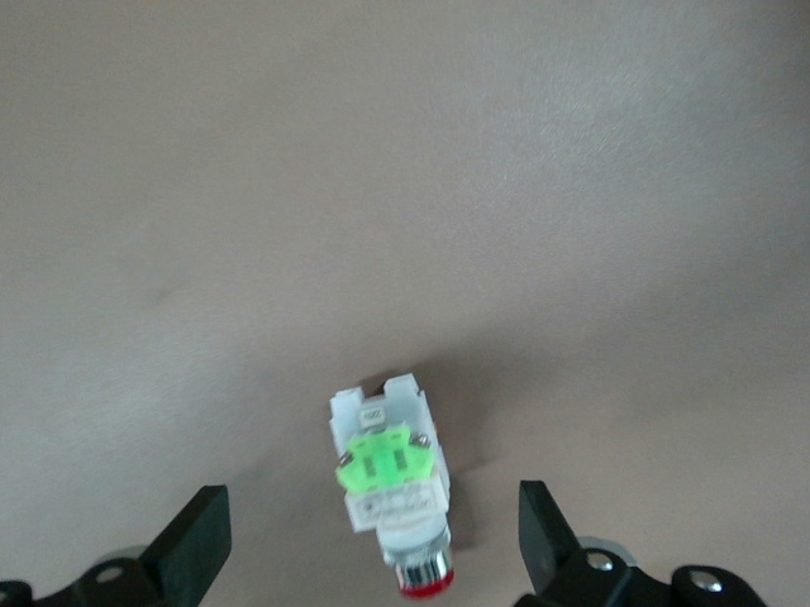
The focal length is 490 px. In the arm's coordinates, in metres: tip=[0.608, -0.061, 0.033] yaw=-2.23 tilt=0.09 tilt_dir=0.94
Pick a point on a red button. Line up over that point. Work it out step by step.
Red button: pixel (394, 487)
Where the gripper would land: (384, 476)
Gap right in the image ≈ 0.004 m
Gap up in the image ≈ -0.003 m
Image right, in the arm's axes = (cos(yaw), sin(yaw)) = (cos(-2.23), sin(-2.23)) = (-0.612, -0.790)
Image up, in the arm's axes = (-sin(yaw), cos(yaw)) = (0.790, -0.612)
Move = gap right · image right + gap up · image up = 0.004 · (-0.612, -0.790) + (-0.003) · (0.790, -0.612) = (-0.005, -0.001) m
New position = tip + move = (0.608, -0.061) + (-0.005, -0.001) = (0.603, -0.062) m
Distance to move = √((-0.005)² + (-0.001)²) = 0.005 m
Lined up already (within 0.02 m)? 0.005 < 0.02, so yes
